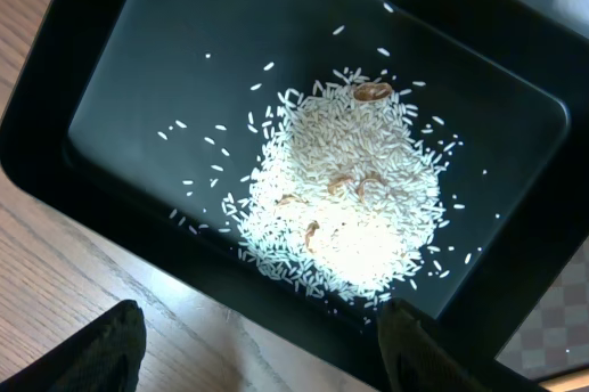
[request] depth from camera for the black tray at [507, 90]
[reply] Roughly 197 millimetres.
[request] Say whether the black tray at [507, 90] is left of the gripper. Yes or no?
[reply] no
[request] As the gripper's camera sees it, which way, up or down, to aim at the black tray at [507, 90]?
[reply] Looks like up.
